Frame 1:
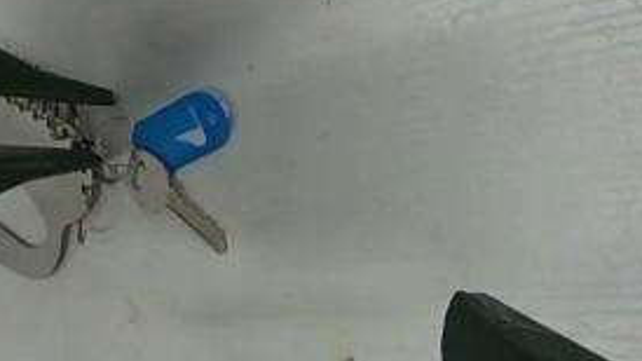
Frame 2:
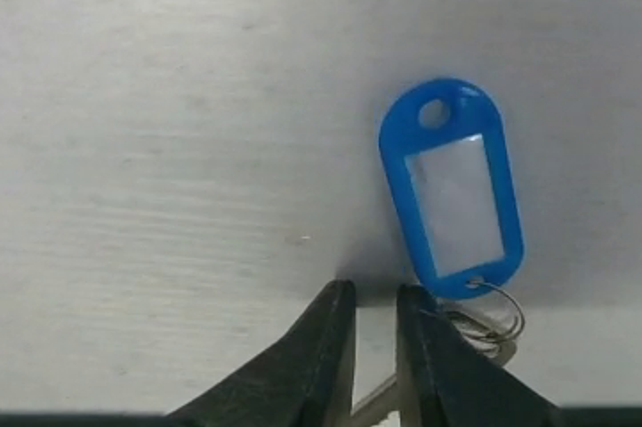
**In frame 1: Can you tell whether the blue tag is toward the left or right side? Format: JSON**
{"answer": "left"}

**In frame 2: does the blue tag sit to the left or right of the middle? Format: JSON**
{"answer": "right"}

